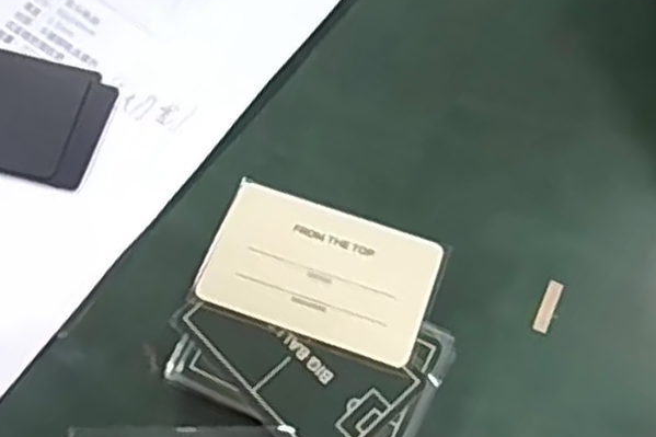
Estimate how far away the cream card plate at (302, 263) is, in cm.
32.7
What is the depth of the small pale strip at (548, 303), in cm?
33.6
